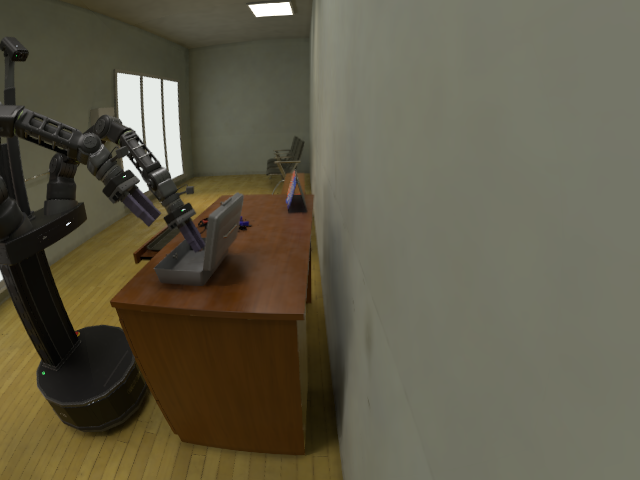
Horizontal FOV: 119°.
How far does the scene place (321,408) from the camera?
4.189 feet

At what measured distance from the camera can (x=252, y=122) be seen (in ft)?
20.339

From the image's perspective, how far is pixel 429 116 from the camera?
0.262 metres

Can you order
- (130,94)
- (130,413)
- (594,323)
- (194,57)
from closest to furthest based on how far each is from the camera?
(594,323)
(130,413)
(130,94)
(194,57)

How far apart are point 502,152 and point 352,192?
595 millimetres

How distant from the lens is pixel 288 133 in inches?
248.08

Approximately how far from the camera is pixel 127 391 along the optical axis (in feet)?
3.492

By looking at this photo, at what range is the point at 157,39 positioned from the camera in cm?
417.4

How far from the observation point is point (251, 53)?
18.392 ft

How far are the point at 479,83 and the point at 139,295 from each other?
0.915 metres

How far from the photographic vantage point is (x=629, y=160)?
2.73 inches

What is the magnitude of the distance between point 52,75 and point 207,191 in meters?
3.367

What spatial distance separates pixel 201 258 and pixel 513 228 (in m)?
0.998

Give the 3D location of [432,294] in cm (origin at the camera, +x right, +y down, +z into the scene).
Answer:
(10.5, 5.1, 27.3)

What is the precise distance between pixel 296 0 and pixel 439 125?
4.558m

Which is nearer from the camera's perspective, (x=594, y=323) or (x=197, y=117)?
(x=594, y=323)

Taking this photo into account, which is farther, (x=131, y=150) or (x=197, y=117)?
(x=197, y=117)

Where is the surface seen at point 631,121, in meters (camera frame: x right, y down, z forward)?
(0.114, -0.043, 0.065)

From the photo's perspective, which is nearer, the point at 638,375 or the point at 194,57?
the point at 638,375

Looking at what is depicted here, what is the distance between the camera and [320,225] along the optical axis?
234.0 cm

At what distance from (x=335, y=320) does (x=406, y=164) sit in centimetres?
99.5

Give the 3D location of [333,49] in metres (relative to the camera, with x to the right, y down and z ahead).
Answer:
(0.054, -0.758, 1.065)

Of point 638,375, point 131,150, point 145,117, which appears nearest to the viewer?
point 638,375
